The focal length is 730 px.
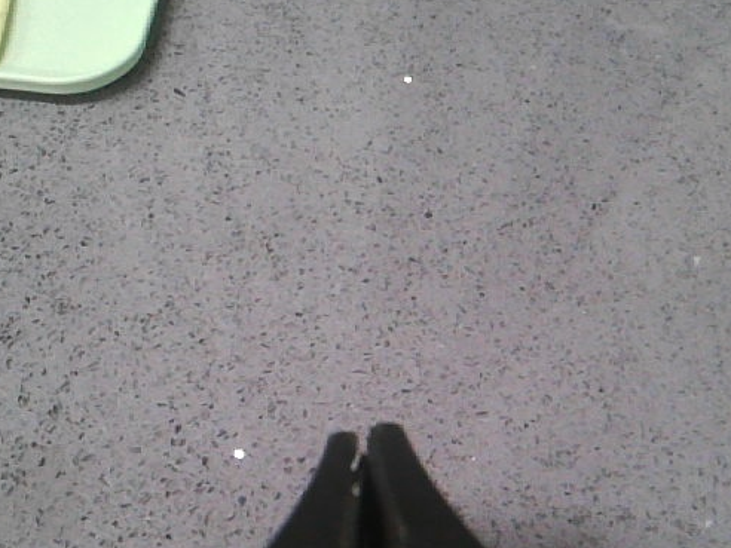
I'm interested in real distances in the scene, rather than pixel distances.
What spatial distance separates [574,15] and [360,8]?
11.2 centimetres

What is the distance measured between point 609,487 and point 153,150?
22.0 cm

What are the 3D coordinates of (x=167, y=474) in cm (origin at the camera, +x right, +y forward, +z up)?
(-6.4, 23.7, -6.5)

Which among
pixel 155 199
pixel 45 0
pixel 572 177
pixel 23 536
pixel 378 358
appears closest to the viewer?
pixel 23 536

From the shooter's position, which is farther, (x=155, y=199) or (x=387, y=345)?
(x=155, y=199)

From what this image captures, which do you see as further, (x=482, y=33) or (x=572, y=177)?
(x=482, y=33)

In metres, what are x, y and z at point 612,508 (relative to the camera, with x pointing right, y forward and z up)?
(0.083, 0.246, -0.078)

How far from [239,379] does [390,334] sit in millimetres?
58

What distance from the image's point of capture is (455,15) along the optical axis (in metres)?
0.375

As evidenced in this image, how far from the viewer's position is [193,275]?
278mm

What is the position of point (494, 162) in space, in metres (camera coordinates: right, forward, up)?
(0.057, 0.324, 0.049)

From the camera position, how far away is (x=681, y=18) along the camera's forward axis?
0.392m

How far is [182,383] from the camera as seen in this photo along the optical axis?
0.254m

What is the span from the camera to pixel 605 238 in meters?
0.307

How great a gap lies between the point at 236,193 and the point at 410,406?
11.4cm

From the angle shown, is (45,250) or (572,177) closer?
(45,250)

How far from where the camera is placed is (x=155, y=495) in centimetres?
23.3

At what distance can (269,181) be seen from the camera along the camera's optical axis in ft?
1.003

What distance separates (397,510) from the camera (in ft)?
0.284

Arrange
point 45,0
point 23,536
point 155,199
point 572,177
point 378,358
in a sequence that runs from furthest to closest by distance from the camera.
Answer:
point 45,0, point 572,177, point 155,199, point 378,358, point 23,536

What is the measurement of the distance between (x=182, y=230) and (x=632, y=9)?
10.50 inches

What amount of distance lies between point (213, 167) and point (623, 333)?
7.01 inches

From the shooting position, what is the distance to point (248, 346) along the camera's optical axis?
10.40 inches
